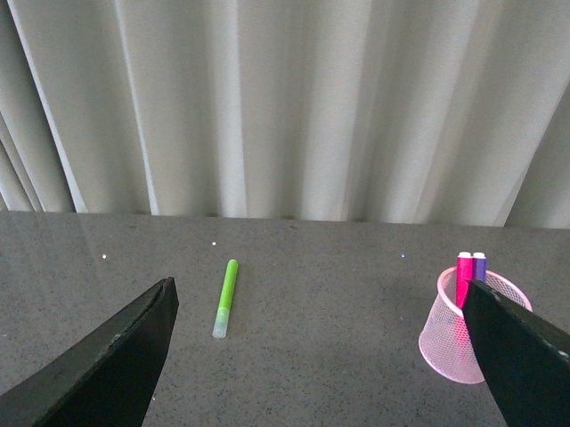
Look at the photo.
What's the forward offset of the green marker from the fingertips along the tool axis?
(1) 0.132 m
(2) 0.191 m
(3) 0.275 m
(3)

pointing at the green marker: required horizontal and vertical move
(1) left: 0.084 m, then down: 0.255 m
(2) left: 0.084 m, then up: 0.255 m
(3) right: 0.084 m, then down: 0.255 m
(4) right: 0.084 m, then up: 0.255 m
(1)

